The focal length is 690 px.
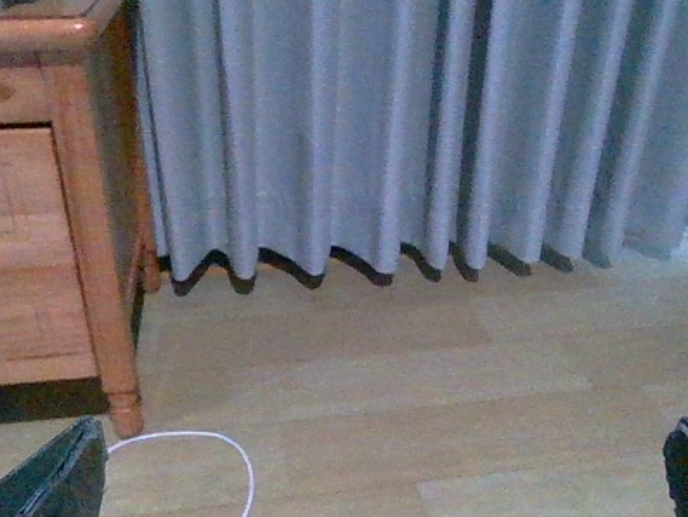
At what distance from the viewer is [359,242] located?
3.863 ft

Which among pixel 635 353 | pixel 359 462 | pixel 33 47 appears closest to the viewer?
pixel 33 47

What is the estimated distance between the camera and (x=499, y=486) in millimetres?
832

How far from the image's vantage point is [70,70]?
2.103ft

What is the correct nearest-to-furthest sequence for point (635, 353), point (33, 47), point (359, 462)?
point (33, 47) → point (359, 462) → point (635, 353)

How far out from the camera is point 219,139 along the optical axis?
1038 millimetres

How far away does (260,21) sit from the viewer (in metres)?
0.963

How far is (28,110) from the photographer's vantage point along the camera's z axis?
652mm

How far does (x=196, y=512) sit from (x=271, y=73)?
603 mm

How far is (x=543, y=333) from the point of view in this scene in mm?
1102

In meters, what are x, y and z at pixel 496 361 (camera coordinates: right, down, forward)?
(0.229, 0.156, 1.041)

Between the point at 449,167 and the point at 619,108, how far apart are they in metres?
0.280

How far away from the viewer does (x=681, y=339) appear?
1093mm

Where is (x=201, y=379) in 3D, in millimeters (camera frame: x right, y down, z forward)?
(-208, 176, 996)

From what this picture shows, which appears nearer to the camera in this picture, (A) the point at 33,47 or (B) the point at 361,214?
(A) the point at 33,47

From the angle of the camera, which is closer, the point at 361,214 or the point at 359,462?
the point at 359,462

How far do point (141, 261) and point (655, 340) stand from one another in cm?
81.4

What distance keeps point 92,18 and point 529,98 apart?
0.683 m

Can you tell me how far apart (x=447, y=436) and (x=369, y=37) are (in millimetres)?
577

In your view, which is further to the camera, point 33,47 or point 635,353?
point 635,353

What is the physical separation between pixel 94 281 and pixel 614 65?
795 mm

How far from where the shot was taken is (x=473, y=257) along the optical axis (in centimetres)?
118.1

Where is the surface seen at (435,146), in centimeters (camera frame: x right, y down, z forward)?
(14.3, -17.5, 109.6)
